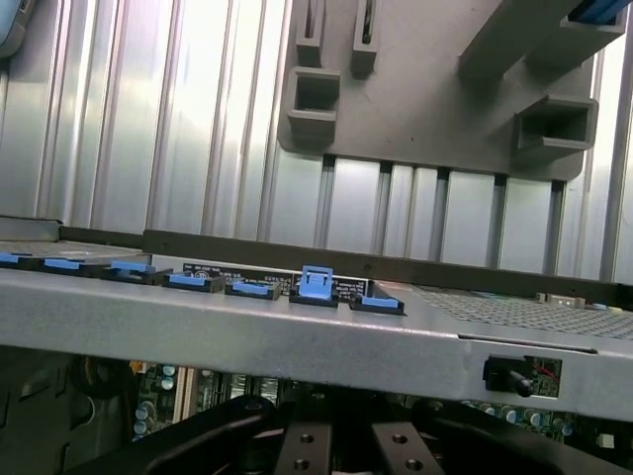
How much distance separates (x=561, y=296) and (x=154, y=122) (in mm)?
295

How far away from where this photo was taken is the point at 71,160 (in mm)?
270

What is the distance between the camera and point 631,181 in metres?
0.266

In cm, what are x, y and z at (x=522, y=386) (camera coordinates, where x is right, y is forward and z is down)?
(4.8, 8.9, 3.3)

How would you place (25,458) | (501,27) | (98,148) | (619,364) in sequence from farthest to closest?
(98,148) > (501,27) > (25,458) > (619,364)

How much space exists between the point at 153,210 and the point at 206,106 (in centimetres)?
8.1

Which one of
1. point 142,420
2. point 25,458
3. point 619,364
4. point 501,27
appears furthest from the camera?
point 142,420

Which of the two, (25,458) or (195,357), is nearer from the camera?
(195,357)

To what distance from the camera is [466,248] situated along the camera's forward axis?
26.6cm

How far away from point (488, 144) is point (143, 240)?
240mm

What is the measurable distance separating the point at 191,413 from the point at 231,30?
0.257 metres

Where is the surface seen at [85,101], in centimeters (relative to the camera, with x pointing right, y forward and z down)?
(-16.2, 27.1, -9.9)

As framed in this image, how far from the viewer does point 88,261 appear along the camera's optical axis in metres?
0.136

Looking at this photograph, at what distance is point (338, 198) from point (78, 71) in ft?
0.668

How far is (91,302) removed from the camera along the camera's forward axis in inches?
3.96

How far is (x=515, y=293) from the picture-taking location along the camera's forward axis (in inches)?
9.81

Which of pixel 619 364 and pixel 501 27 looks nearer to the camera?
pixel 619 364

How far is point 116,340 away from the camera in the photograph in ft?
0.329

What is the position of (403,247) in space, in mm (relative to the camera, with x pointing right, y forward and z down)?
(60, 267, 4)

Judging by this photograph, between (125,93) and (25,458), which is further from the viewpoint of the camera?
(125,93)

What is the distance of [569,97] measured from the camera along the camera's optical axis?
8.73 inches

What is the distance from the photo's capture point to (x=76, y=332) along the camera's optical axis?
100 millimetres

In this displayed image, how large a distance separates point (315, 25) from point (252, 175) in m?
0.103
